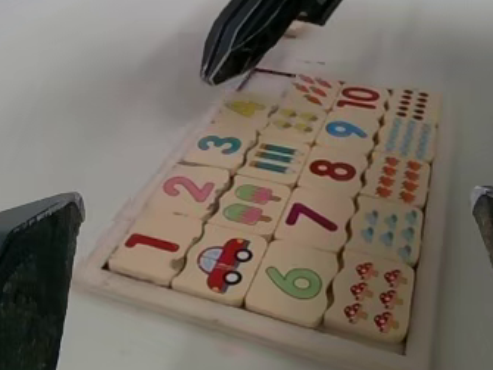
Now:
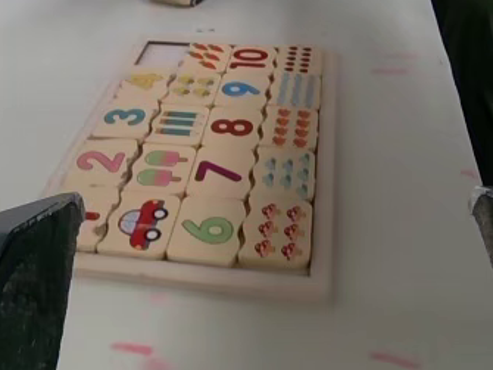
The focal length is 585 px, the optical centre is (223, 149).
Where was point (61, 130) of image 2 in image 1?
[152, 150]
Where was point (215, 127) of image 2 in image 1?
[314, 168]
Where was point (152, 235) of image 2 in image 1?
[232, 277]
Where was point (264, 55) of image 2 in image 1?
[375, 95]
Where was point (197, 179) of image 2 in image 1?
[289, 222]
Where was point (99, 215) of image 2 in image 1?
[178, 247]
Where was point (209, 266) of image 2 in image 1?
[291, 323]
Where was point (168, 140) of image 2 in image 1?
[262, 175]
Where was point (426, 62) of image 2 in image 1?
out of view
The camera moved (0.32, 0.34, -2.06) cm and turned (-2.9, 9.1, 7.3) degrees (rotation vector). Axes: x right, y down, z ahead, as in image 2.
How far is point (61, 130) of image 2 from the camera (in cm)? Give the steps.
Same point in image 1: (152, 150)
Lens distortion: small
With the camera's turn undone = (152, 150) rotated by (2.9, -9.1, -7.3) degrees = (54, 135)
Shift in x = 54 − 61 = -7 px, too small to triangulate
Depth by eye ≈ 30.1 cm
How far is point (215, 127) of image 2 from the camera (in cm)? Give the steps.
Same point in image 1: (314, 168)
Lens distortion: small
With the camera's turn undone = (314, 168) rotated by (2.9, -9.1, -7.3) degrees = (220, 133)
Shift in y = 133 − 127 = 6 px, too small to triangulate
Depth by eye ≈ 29.6 cm
